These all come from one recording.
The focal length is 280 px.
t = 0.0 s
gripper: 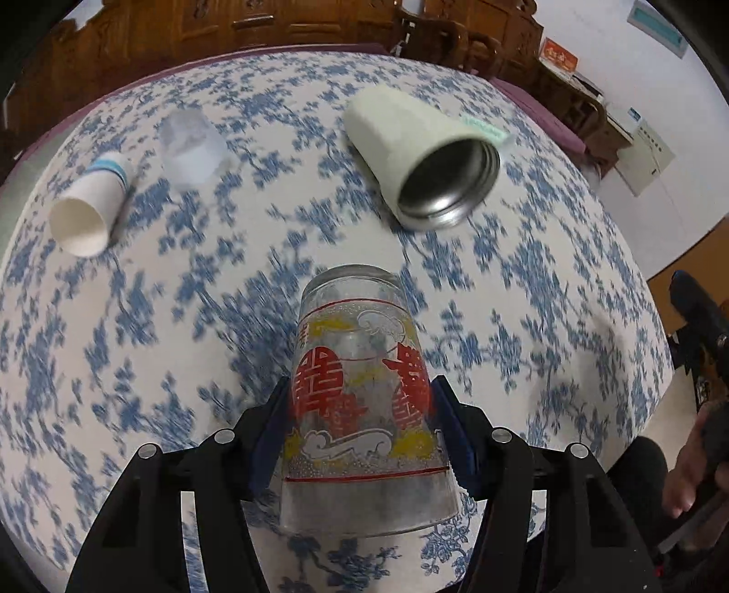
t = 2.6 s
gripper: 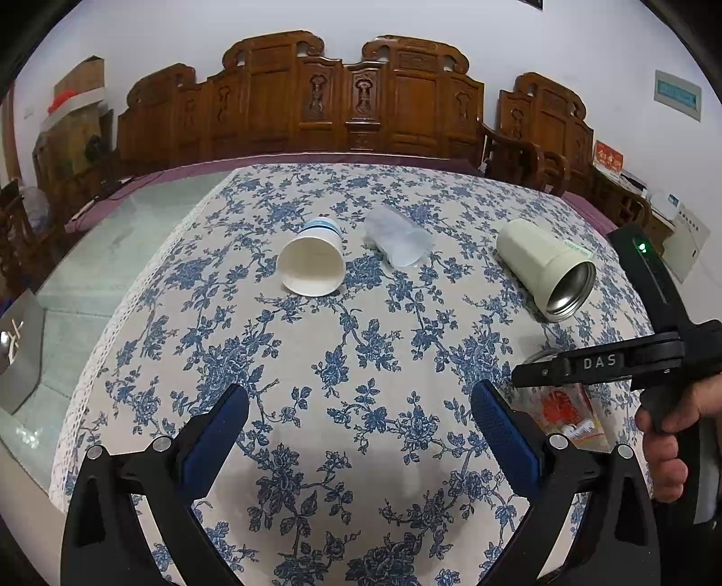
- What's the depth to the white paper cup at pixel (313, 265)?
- The white paper cup at pixel (313, 265) has a depth from the camera of 27.7 centimeters.
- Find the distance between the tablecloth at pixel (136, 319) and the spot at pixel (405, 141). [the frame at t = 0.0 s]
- The direct distance between the tablecloth at pixel (136, 319) and the spot at pixel (405, 141) works out to 21.6 centimeters.
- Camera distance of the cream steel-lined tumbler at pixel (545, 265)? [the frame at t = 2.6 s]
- The distance between the lens and the cream steel-lined tumbler at pixel (545, 265) is 25.9 centimeters.
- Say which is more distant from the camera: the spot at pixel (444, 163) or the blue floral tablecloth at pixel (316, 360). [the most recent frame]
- Looking at the spot at pixel (444, 163) and the blue floral tablecloth at pixel (316, 360), the one further back is the spot at pixel (444, 163).
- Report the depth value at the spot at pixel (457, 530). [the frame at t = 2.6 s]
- From the lens, the spot at pixel (457, 530) is about 13.8 centimeters away.
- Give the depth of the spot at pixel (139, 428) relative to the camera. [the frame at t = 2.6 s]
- The depth of the spot at pixel (139, 428) is 16.7 centimeters.
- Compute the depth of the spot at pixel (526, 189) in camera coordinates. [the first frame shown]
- The spot at pixel (526, 189) lies at roughly 28.4 centimeters from the camera.
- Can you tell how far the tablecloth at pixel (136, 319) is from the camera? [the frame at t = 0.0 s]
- The estimated depth of the tablecloth at pixel (136, 319) from the camera is 14.7 centimeters.
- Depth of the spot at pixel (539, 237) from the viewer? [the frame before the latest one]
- The spot at pixel (539, 237) is at a depth of 24.8 centimeters.
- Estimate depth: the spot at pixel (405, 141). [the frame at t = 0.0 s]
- Looking through the camera, the spot at pixel (405, 141) is about 15.3 centimeters away.
